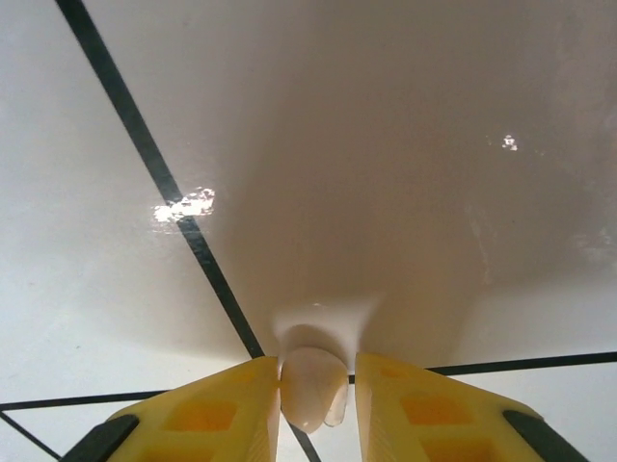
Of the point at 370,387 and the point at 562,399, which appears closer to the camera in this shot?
the point at 370,387

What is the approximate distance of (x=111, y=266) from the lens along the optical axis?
0.272ft

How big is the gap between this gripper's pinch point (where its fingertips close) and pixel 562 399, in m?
0.064

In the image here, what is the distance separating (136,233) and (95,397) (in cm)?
7.2

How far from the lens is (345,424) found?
0.113 metres

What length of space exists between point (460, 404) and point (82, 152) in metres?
0.080

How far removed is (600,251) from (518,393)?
47 millimetres

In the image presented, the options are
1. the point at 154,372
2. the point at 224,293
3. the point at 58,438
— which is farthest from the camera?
the point at 58,438

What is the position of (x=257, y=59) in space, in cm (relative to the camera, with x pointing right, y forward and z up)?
(-0.7, 5.6, 2.6)

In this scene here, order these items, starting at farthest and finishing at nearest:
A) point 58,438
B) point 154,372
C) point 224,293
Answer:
point 58,438, point 154,372, point 224,293

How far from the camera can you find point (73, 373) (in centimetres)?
11.0

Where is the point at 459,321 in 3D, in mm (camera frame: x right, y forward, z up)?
(33, 84, -19)

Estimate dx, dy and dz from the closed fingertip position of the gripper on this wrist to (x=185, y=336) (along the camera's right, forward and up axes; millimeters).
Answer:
(-33, 2, 9)

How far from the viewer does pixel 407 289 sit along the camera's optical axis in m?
0.079

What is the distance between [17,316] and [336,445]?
9.9 centimetres

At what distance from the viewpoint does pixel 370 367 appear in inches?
3.16

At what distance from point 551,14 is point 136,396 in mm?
132

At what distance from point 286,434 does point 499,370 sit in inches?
2.65

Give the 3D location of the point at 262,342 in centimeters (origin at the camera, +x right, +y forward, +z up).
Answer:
(-1.1, 9.4, -2.6)

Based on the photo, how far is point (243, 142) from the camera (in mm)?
64

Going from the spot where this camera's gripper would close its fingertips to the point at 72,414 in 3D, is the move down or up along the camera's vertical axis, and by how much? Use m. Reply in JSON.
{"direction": "down", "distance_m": 0.025}

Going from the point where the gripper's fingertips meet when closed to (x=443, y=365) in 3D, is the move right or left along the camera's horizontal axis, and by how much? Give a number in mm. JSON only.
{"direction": "right", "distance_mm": 31}

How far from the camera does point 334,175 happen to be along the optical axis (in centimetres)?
6.6

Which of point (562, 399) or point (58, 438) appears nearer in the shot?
point (562, 399)

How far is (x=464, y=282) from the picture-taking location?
0.253ft

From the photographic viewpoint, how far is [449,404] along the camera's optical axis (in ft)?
0.223

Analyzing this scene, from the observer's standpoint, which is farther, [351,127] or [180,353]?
[180,353]
